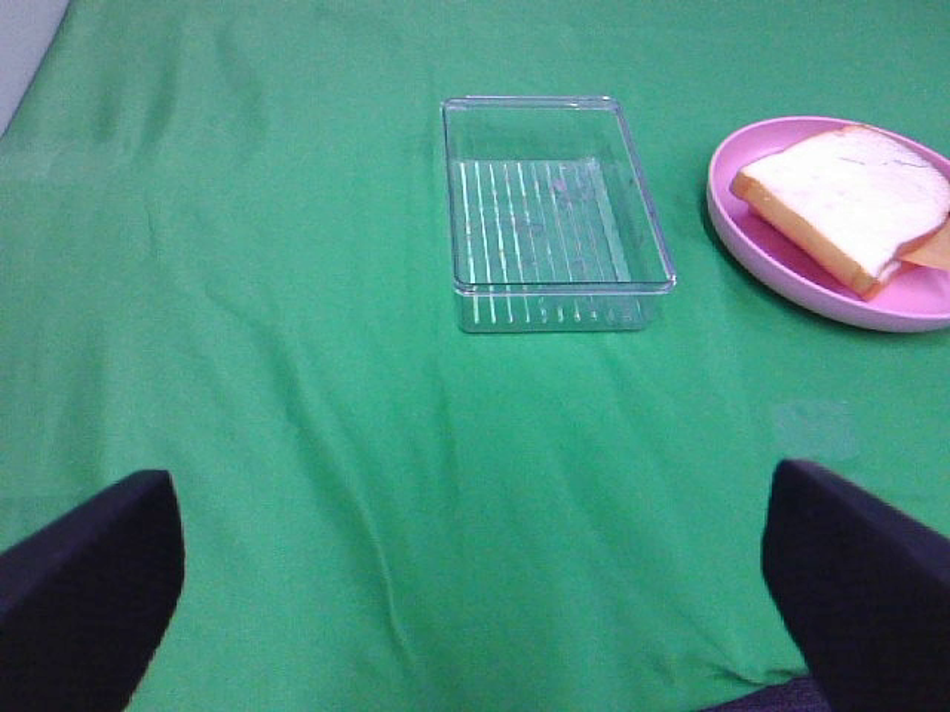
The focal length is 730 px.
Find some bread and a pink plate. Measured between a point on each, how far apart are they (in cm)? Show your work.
Bread: at (849, 193), depth ~ 52.9 cm
Pink plate: at (912, 303), depth ~ 49.0 cm
Offset in the image plane ~ 8.2 cm
Depth offset = 52.9 - 49.0 = 3.9 cm
Total distance = sqrt(offset in the image plane**2 + depth offset**2) = sqrt(8.2**2 + 3.9**2) = 9.1 cm
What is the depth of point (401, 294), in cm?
47.8
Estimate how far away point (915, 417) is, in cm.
44.2
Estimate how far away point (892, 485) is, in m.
0.411
